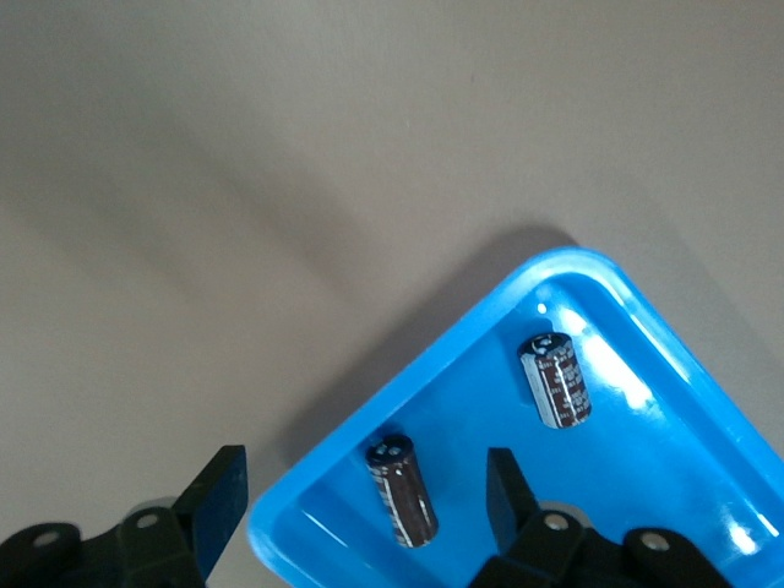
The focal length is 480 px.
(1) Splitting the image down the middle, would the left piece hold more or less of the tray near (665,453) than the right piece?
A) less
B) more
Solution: A
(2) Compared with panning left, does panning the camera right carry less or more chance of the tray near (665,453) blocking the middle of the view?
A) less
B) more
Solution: B
